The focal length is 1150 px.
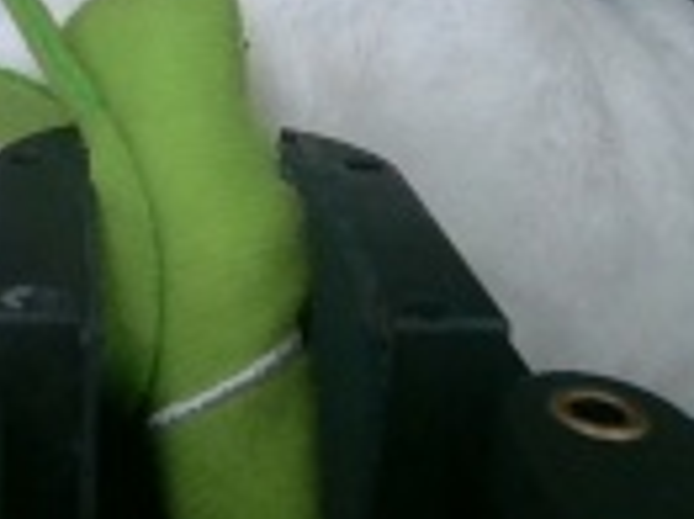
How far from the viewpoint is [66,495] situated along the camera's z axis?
3.00 inches

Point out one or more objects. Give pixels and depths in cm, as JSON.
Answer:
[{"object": "green bamboo stalk", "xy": [193, 198], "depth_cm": 9.6}]

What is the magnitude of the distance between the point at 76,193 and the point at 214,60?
0.02 metres

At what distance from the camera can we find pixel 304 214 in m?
0.10

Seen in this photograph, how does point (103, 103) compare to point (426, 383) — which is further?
point (103, 103)

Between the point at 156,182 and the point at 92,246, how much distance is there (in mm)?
14

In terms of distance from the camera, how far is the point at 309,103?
12.3cm

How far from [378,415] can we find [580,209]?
0.182 ft

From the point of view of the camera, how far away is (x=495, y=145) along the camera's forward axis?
12.6cm

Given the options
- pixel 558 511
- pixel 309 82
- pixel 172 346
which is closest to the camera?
pixel 558 511

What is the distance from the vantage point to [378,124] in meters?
0.12

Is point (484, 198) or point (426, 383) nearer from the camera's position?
point (426, 383)

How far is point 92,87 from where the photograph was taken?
0.10 metres

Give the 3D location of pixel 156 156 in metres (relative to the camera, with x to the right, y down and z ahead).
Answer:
(-0.016, -0.009, 0.097)

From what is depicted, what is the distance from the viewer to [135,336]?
0.304ft

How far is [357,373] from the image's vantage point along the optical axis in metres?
0.08

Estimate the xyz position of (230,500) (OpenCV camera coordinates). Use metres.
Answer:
(-0.009, 0.019, 0.092)
